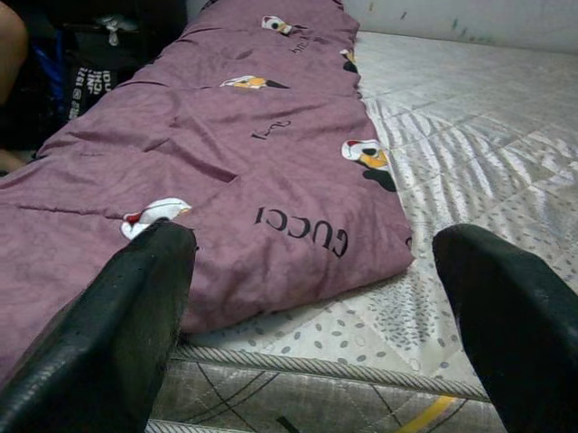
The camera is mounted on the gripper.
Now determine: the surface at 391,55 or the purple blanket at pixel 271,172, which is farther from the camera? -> the surface at 391,55
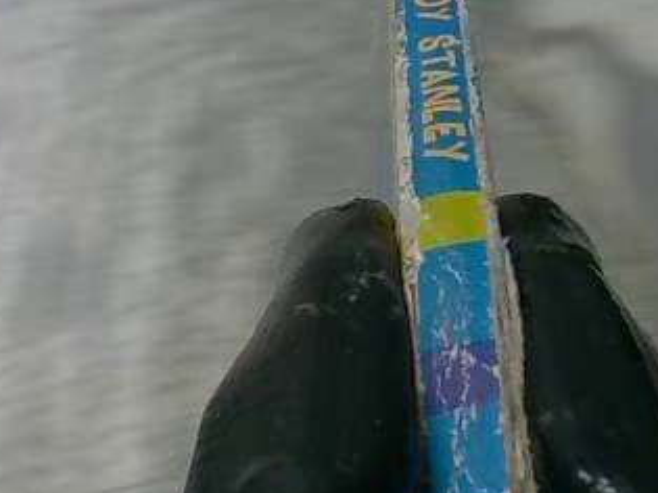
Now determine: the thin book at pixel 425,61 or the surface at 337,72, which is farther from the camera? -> the surface at 337,72
